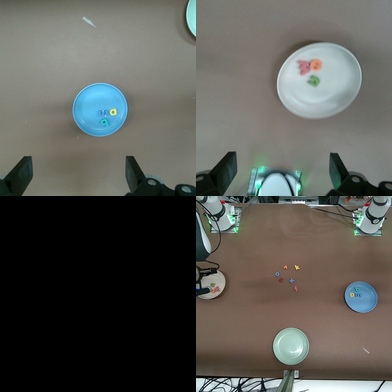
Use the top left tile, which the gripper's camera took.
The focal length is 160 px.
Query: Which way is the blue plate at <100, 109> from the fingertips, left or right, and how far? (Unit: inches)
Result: right: 2.0 inches
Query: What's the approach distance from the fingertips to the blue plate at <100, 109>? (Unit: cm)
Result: 42.7 centimeters
